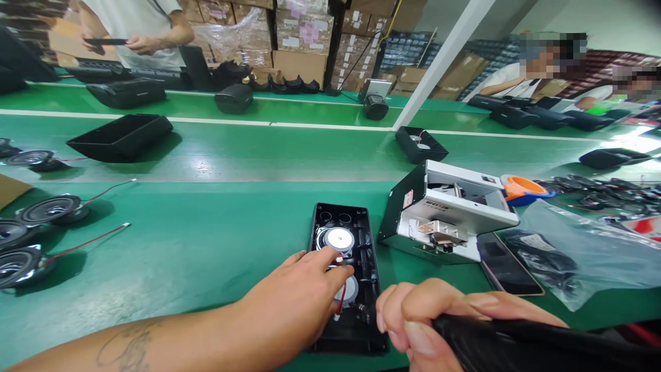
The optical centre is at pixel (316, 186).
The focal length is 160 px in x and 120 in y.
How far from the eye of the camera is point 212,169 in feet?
1.40

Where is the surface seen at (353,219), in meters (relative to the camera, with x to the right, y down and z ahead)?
(0.071, 0.083, 0.311)

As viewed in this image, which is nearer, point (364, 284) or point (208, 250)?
point (364, 284)

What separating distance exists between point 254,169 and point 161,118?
36.2 cm

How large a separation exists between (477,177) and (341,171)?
28.1 centimetres

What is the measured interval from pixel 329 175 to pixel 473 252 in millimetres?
332

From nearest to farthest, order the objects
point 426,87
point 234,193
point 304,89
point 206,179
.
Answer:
point 234,193 < point 206,179 < point 426,87 < point 304,89

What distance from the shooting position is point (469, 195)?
0.29 meters

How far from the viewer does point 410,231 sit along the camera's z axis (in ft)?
0.84

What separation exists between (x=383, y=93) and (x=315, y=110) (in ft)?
1.36

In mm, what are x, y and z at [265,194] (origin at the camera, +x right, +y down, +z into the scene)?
(-114, 24, 364)

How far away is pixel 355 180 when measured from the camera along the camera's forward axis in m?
0.44

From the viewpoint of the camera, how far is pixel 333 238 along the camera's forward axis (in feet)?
0.86

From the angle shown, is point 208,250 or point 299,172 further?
point 299,172

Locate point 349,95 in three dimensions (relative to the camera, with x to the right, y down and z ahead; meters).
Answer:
(0.229, -0.834, 1.119)

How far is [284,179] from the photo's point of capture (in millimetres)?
410

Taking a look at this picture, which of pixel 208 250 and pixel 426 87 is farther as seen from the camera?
pixel 426 87

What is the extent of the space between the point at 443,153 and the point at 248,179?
1.902 ft

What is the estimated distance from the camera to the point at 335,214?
305 millimetres

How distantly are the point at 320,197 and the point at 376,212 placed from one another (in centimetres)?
13.3

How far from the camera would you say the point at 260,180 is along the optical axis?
40.3 cm

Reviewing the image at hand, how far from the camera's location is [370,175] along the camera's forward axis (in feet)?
1.51

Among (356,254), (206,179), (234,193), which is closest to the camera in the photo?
(356,254)
